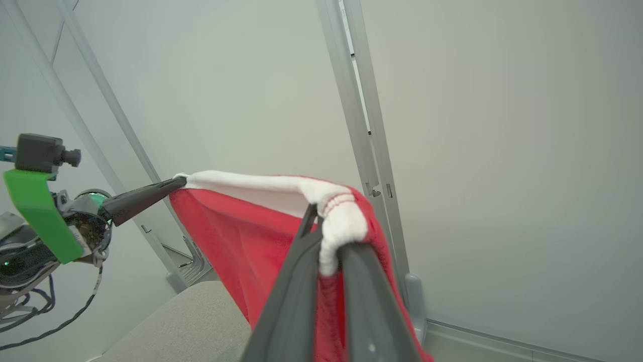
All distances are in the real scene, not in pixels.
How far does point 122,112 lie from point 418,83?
3.796 feet

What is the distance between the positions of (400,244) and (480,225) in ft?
0.586

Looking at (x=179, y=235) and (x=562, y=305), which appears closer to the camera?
(x=562, y=305)

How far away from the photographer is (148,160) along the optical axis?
1.063 m

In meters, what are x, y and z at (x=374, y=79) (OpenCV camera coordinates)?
(0.101, -0.187, 0.460)

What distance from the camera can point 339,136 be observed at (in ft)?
1.818

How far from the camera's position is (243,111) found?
66.5 centimetres

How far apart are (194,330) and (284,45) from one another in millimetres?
617

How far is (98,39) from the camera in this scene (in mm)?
877

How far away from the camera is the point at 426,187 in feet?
1.631

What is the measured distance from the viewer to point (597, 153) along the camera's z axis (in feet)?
1.110

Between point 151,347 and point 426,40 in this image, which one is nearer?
point 426,40

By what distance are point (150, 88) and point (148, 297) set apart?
2.562 feet

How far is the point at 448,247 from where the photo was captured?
0.525 metres

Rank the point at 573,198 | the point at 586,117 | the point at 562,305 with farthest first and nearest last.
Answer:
the point at 562,305
the point at 573,198
the point at 586,117

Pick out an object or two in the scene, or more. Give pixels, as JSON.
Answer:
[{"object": "garment", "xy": [241, 237]}]

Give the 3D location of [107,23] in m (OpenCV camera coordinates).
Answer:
(-0.736, -0.540, 0.814)

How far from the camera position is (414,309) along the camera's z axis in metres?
0.658
